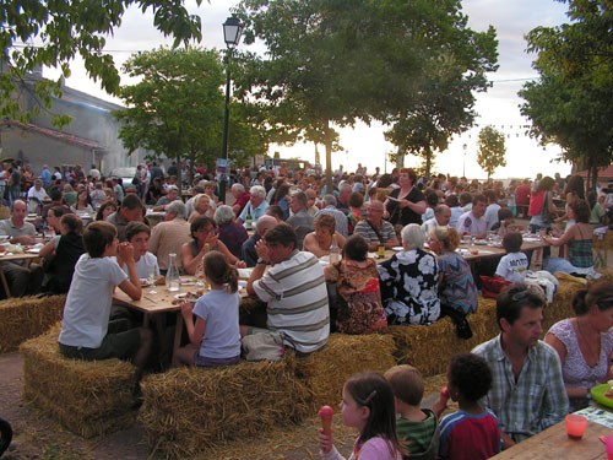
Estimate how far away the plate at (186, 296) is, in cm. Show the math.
Edge pixels: (174, 296), (200, 295)
Real size ≈ 22.1 cm
Apparent size = sqrt((200 - 174)^2 + (296 - 295)^2) = 26 px
Focal length ≈ 610 px
Depth = focal length * real size / apparent size = 610 * 22.1 / 26 = 518.5 cm
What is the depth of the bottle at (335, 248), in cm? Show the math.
Edge pixels: (334, 233), (334, 263)
Real size ≈ 31.9 cm
Apparent size = 263 - 233 = 30 px
Depth = focal length * real size / apparent size = 610 * 31.9 / 30 = 648.6 cm
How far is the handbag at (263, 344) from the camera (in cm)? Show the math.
Edge pixels: (241, 344), (283, 344)
Real size ≈ 33.2 cm
Apparent size = 283 - 241 = 42 px
Depth = focal length * real size / apparent size = 610 * 33.2 / 42 = 482.2 cm
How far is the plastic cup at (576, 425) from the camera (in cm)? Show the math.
Edge pixels: (575, 414), (575, 438)
Real size ≈ 11.5 cm
Apparent size = 438 - 414 = 24 px
Depth = focal length * real size / apparent size = 610 * 11.5 / 24 = 292.3 cm
